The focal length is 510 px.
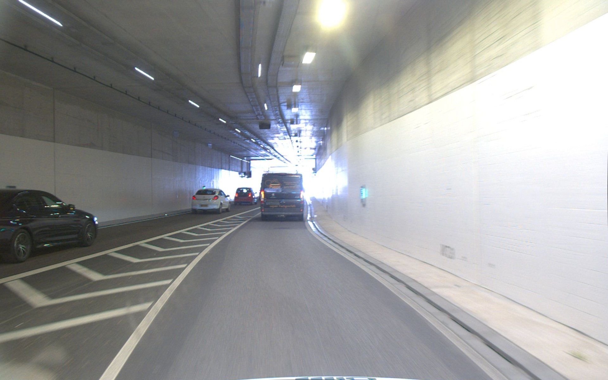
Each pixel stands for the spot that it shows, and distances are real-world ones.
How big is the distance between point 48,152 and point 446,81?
14.8m

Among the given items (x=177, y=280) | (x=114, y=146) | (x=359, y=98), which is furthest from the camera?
(x=114, y=146)

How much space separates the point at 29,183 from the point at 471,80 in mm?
14916

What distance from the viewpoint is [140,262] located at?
34.6ft

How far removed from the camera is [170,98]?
20.0m

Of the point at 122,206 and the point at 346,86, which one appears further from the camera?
the point at 122,206

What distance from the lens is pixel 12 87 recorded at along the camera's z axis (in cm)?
1612

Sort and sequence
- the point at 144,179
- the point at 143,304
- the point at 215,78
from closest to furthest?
the point at 143,304
the point at 215,78
the point at 144,179

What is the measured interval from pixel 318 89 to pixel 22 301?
46.9 ft

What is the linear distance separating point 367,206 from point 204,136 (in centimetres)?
2354

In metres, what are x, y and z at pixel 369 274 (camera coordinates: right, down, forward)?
(1.08, 1.47, 9.07)

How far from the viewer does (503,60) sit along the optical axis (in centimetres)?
706

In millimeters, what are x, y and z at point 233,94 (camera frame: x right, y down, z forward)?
(-3005, -3520, 20431)

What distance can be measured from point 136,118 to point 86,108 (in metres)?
5.34

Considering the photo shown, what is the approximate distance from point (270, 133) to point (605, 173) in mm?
30937

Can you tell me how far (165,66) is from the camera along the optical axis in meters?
15.6

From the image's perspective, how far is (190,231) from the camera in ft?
58.3

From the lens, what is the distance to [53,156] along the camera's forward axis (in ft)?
60.5

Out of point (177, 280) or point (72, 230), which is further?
point (72, 230)

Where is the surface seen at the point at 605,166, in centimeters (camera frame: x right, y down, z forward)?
(287, -19, 496)

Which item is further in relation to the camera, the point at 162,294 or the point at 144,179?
the point at 144,179

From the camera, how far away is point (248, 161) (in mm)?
66705

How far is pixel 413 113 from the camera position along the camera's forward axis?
11.0m
